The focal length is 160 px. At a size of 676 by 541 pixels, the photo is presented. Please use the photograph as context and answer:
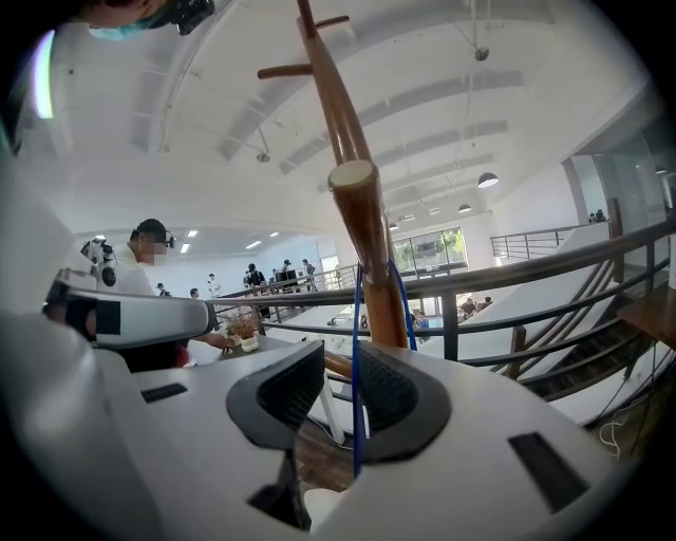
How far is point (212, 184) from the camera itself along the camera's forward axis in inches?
100.72

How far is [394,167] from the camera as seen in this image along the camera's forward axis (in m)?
4.022

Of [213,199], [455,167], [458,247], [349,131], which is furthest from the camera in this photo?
[458,247]

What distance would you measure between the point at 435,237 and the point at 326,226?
4050mm

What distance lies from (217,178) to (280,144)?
1.496 m

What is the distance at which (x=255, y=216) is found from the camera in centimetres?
339.3

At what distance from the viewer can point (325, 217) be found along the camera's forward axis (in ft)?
16.570

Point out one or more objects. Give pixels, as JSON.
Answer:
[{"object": "peg", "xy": [370, 254]}, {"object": "strap", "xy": [357, 410]}]

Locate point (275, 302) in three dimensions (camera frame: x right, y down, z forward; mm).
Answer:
(-451, 260, 1063)

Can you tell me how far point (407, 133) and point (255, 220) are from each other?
404.5 cm

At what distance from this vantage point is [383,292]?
12.7 centimetres

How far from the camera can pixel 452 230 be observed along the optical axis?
5074 millimetres

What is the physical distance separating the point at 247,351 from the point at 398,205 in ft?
20.729

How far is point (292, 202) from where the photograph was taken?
4114 mm

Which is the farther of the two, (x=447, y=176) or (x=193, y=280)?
(x=447, y=176)

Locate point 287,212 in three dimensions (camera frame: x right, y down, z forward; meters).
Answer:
(-1.378, -1.419, 4.053)

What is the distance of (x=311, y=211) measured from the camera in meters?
4.606

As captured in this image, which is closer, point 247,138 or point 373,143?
point 247,138
